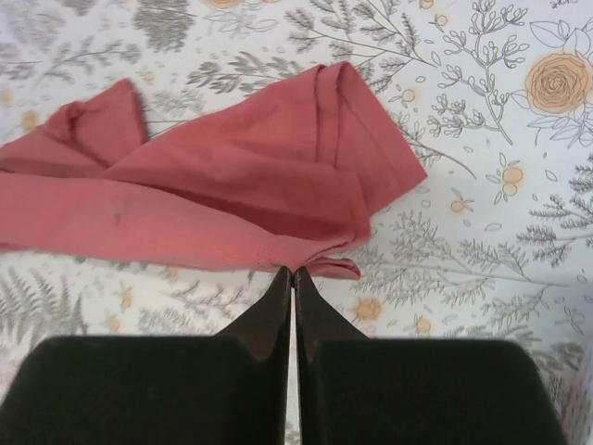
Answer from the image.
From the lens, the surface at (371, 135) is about 275 millimeters away.
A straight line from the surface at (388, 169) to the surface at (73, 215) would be 261 millimeters long.
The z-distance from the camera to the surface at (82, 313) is 377 millimeters.
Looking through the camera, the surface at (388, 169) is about 274 millimeters away.
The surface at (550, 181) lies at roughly 251 millimeters from the camera.
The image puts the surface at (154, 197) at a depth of 287 millimeters.
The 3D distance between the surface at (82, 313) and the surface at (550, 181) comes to 437 millimeters.
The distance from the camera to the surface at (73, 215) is 303 millimeters.
